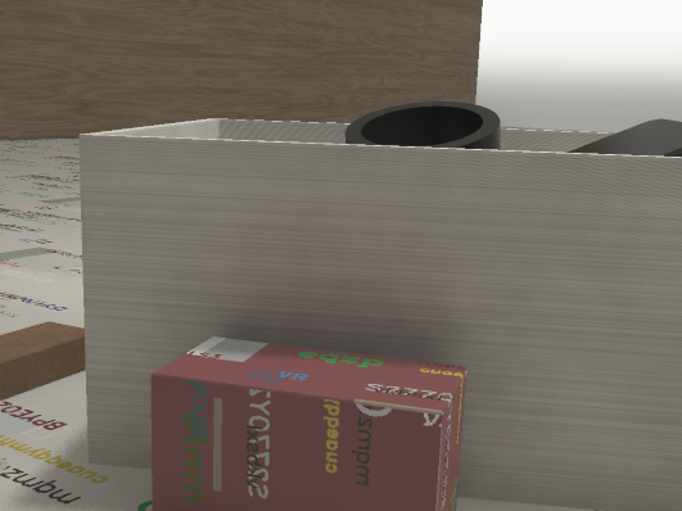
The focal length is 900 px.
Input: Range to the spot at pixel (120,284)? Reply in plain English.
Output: 0.444 m or so.
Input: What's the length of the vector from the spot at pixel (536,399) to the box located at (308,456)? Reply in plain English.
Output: Looks like 0.126 m.
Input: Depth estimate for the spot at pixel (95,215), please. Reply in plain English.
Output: I'd estimate 0.439 m.
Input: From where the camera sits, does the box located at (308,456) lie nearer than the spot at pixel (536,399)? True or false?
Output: True
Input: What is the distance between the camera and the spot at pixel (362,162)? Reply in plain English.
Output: Around 0.421 m.
